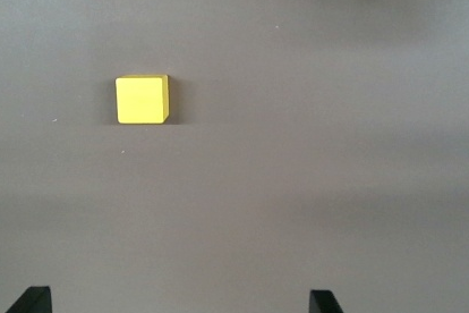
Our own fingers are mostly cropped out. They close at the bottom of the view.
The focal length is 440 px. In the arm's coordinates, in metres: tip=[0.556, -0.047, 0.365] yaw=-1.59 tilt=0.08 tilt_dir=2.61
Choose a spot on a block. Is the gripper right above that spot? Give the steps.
Block: at (142, 98)
Where the gripper would land: (214, 132)
Offset right in the image ≈ -0.076 m
Offset up in the image ≈ 0.047 m
Image right, in the arm's axes = (cos(yaw), sin(yaw)) = (cos(-1.59), sin(-1.59)) = (-0.019, -1.000)
Image up, in the arm's axes = (-sin(yaw), cos(yaw)) = (1.000, -0.019)
Move = offset right × image right + offset up × image up = -0.076 × (-0.019, -1.000) + 0.047 × (1.000, -0.019) = (0.048, 0.075) m
Target = tip + move = (0.556, -0.047) + (0.048, 0.075) = (0.604, 0.028) m
Length of the move = √(0.048² + 0.075²) = 0.089 m
Lined up (within 0.02 m)? 0.089 ≥ 0.02, so no
